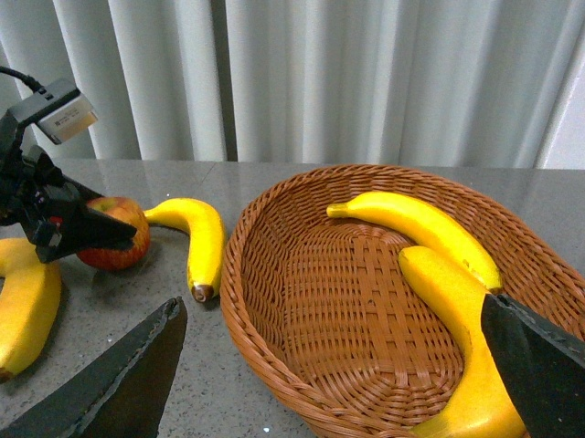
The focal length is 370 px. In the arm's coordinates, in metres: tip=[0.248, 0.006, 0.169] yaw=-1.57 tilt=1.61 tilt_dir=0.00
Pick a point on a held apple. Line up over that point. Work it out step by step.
Held apple: at (117, 259)
Spot straight below the gripper: below the picture
Offset right in the picture ~ -0.174 m
Offset up in the picture ~ 0.205 m
Picture right, in the arm's axes = (cos(yaw), sin(yaw)) = (cos(-1.57), sin(-1.57)) = (0.001, -1.000)
Picture up, in the arm's axes = (-sin(yaw), cos(yaw)) = (1.000, 0.001)
Move = offset right * picture right + offset up * picture up = -0.174 * (0.001, -1.000) + 0.205 * (1.000, 0.001) = (0.205, 0.174) m
New position = tip + move = (0.248, 0.006) + (0.205, 0.174) = (0.453, 0.180) m
Distance to move = sqrt(0.205**2 + 0.174**2) = 0.269 m
Lined up before moving (within 0.02 m)? 0.269 >= 0.02, so no
